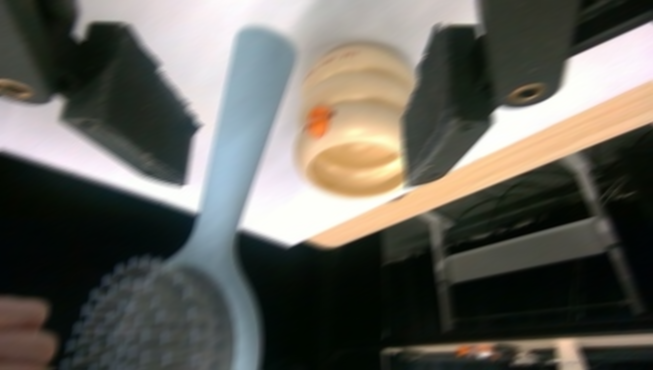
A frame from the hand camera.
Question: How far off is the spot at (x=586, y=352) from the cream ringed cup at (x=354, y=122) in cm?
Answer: ~128.6 cm

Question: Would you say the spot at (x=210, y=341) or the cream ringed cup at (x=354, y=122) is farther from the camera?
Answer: the cream ringed cup at (x=354, y=122)

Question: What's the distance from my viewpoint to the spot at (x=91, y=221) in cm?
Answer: ~70.4 cm

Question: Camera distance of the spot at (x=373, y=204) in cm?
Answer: ~51.2 cm

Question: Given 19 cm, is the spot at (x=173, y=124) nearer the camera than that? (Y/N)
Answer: Y

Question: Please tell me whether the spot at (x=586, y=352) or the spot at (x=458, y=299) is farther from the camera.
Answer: the spot at (x=458, y=299)

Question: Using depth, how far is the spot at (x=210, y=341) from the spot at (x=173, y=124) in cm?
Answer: ~9.5 cm

